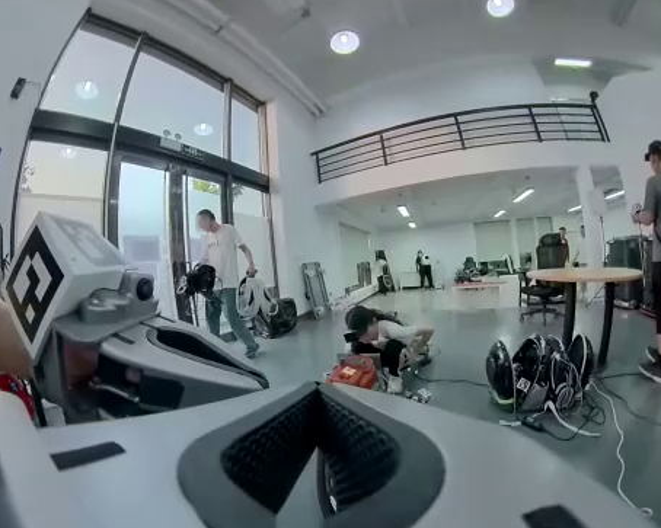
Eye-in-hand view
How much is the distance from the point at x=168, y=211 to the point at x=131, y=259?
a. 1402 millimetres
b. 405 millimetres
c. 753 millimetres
c
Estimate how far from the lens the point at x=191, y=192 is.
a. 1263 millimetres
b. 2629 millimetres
b
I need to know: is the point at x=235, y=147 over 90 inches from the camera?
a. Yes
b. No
a
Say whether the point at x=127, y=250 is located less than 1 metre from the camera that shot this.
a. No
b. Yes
a
